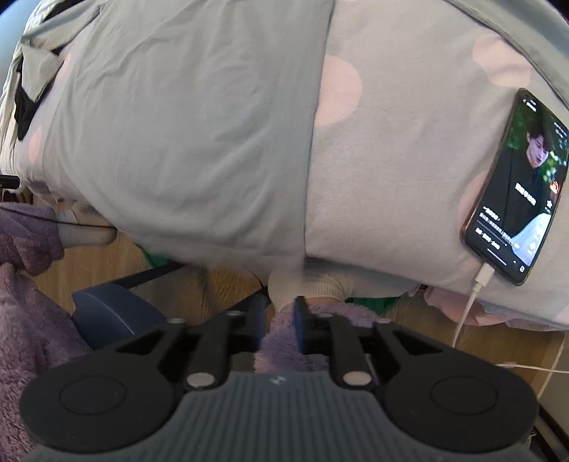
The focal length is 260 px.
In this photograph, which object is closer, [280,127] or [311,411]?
[311,411]

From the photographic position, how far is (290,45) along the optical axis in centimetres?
18.8

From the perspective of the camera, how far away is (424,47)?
0.526ft

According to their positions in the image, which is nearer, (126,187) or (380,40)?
(380,40)

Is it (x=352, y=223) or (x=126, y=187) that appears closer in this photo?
(x=352, y=223)

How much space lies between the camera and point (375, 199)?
0.18 m

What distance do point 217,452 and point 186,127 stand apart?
23.6cm

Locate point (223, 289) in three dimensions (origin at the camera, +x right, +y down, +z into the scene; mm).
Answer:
(-162, 146, 741)

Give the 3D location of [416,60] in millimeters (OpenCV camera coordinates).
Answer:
(114, -149, 164)

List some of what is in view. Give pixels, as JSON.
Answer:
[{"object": "phone", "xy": [515, 191]}]

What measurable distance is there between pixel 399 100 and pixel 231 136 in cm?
13.8

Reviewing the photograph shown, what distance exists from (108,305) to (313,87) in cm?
31.9

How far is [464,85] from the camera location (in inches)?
6.05

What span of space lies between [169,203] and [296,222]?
0.397ft

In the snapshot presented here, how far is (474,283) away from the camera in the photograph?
0.548ft

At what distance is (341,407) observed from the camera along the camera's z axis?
0.151 ft

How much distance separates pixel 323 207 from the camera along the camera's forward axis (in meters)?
0.20

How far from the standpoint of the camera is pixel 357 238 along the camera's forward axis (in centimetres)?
19.7
